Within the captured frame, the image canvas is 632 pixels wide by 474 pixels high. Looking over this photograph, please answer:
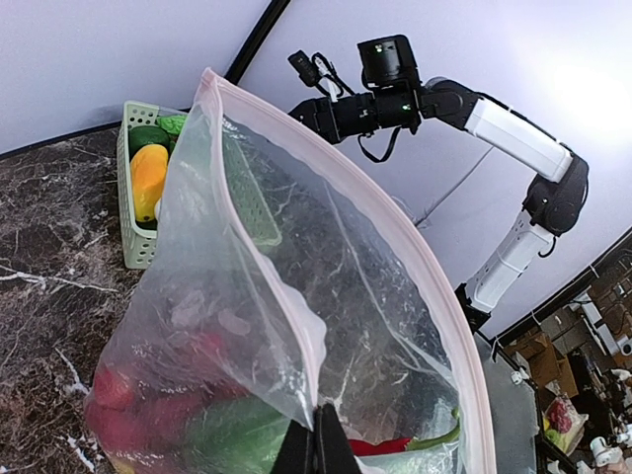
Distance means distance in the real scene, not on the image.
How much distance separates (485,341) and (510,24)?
0.789 m

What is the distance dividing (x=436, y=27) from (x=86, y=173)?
0.727m

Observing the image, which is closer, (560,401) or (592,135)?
(592,135)

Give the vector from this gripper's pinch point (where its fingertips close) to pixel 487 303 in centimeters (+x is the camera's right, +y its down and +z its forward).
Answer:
(32.5, 6.5, 45.9)

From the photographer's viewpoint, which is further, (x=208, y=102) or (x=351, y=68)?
(x=351, y=68)

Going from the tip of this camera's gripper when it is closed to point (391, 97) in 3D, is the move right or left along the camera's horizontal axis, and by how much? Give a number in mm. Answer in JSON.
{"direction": "right", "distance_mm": 109}

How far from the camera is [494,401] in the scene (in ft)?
2.149

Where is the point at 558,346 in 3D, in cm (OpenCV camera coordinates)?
(308.0, 132.2, 322.4)

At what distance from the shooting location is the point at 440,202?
2.461 ft

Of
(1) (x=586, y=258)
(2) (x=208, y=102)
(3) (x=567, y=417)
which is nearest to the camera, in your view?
(2) (x=208, y=102)

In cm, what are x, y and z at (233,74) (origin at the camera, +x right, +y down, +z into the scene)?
(-19.1, -42.2, 79.1)

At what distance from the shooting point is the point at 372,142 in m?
0.750

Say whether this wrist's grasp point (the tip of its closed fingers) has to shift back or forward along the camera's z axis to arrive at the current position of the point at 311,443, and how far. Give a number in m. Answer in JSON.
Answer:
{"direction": "back", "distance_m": 0.019}

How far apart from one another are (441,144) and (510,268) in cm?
32.3

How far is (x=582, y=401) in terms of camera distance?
2247 millimetres

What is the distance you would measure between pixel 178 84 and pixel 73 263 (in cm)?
48.8

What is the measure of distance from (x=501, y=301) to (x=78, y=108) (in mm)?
1027

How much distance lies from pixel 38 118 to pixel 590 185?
1.088m

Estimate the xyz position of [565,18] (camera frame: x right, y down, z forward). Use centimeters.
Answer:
(54.5, -46.5, 46.2)

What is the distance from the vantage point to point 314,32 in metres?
0.698

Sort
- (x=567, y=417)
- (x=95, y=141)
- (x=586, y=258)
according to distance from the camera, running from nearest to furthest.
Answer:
(x=95, y=141) < (x=586, y=258) < (x=567, y=417)

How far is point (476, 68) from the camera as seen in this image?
0.599 metres

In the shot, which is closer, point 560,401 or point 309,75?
point 309,75

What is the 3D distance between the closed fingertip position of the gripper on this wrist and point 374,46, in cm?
42.0

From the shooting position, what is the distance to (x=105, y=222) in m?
0.406

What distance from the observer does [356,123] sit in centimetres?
43.9

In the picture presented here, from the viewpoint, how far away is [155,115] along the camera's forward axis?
0.514m
